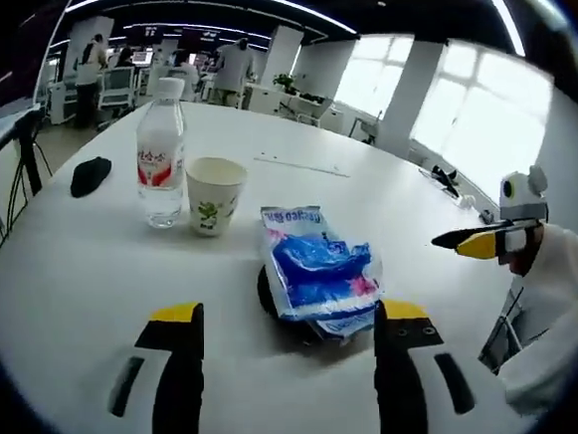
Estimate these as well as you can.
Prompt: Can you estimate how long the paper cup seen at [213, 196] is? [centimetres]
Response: 9.7

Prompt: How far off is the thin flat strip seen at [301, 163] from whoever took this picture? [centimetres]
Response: 55.2

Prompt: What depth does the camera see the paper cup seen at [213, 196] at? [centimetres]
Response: 21.3

